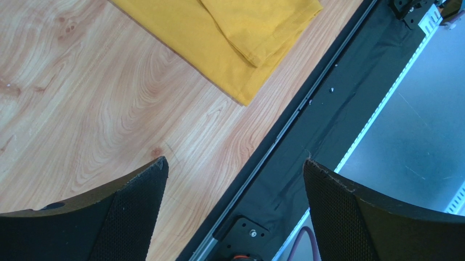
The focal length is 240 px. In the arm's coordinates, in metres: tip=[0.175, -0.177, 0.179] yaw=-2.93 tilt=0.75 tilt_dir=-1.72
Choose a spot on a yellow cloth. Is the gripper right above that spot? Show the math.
Yellow cloth: at (233, 35)
Where the gripper would land: (194, 123)
Gap right in the picture ≈ 0.052 m
Gap up in the picture ≈ 0.114 m
Picture right, in the arm's axes = (cos(yaw), sin(yaw)) = (cos(-2.93), sin(-2.93)) = (-0.978, -0.210)
Picture up, in the arm's axes = (-sin(yaw), cos(yaw)) = (0.210, -0.978)
Move = gap right · picture right + gap up · picture up = 0.052 · (-0.978, -0.210) + 0.114 · (0.210, -0.978) = (-0.027, -0.122) m
New position = tip + move = (0.175, -0.177) + (-0.027, -0.122) = (0.148, -0.299) m
Distance to move = √((-0.027)² + (-0.122)²) = 0.125 m
Lined up (within 0.02 m)? 0.125 ≥ 0.02, so no
